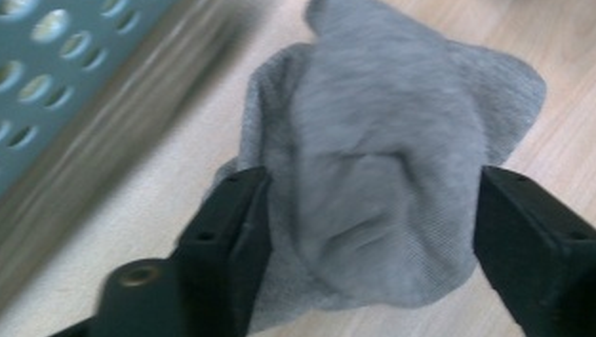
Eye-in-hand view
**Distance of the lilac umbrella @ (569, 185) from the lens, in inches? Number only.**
Not in frame

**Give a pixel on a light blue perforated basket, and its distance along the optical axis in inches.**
(35, 48), 3.8 inches

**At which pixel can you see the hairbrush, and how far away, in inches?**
Not in view

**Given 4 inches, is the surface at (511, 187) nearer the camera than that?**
Yes

